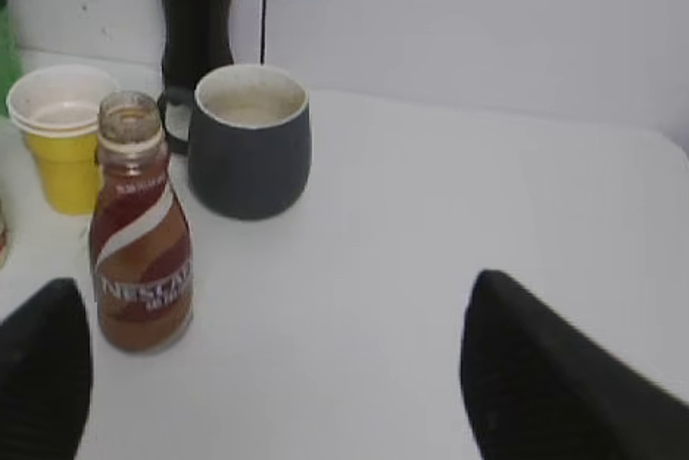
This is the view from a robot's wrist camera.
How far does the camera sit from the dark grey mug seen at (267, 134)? 0.465 metres.
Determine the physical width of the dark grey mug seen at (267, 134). 0.084 metres.
